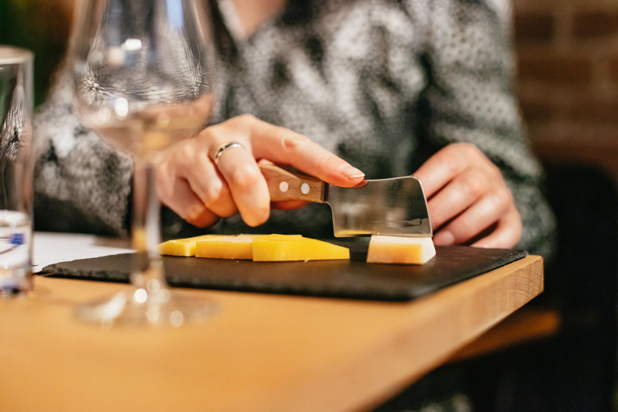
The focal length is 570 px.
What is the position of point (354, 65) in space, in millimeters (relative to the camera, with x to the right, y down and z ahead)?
(105, -327, 1321)

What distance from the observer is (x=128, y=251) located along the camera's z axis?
29.3 inches

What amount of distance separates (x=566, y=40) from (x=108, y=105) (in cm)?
168

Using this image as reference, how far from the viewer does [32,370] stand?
0.29m

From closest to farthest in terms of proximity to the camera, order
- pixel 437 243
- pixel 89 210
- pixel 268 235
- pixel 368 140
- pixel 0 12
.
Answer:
1. pixel 268 235
2. pixel 437 243
3. pixel 89 210
4. pixel 368 140
5. pixel 0 12

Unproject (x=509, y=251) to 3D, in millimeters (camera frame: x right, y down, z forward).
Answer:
(234, 54, 661)

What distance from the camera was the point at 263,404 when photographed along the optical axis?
24 centimetres

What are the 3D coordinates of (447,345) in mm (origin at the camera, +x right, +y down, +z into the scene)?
(94, 95, 385)

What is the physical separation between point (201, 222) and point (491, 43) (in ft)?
2.66

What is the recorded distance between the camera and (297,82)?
1287 millimetres

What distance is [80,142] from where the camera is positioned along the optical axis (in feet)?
3.70

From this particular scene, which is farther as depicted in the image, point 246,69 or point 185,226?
point 246,69

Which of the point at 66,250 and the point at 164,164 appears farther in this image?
the point at 164,164

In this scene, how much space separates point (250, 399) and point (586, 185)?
48.8 inches

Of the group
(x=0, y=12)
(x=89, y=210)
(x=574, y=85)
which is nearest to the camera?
(x=89, y=210)

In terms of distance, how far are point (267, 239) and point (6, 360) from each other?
333 mm

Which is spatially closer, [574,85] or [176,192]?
[176,192]

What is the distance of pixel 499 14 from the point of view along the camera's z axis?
4.29 feet

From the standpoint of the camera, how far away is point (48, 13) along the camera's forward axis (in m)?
2.47

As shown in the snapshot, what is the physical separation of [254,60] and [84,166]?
1.51 feet

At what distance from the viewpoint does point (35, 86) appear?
7.65 feet

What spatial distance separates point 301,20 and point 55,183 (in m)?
0.66

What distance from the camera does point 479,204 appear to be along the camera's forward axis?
839mm
